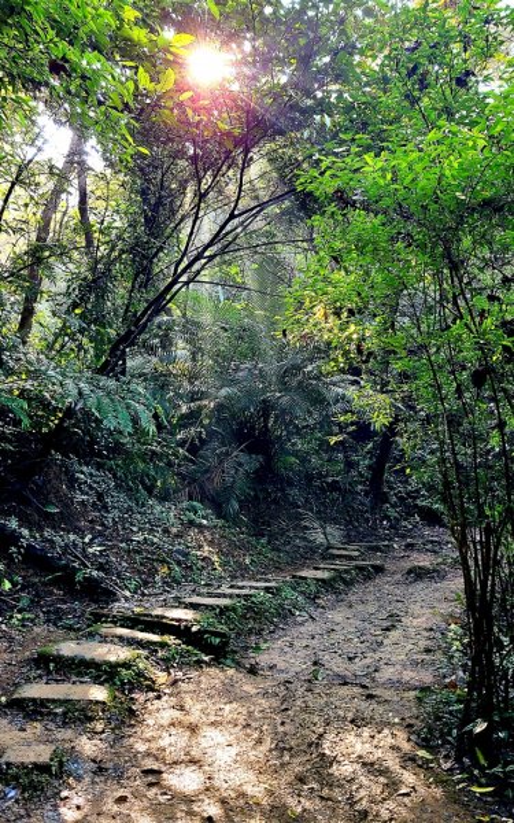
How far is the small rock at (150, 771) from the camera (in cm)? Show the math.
Edge pixels: (140, 770), (163, 770)
Actual size ≈ 9.7 cm
Apparent size = 163 - 140 = 23 px
Focal length ≈ 580 px
Distance = focal length · actual size / apparent size = 580 · 9.7 / 23 = 244.6 cm
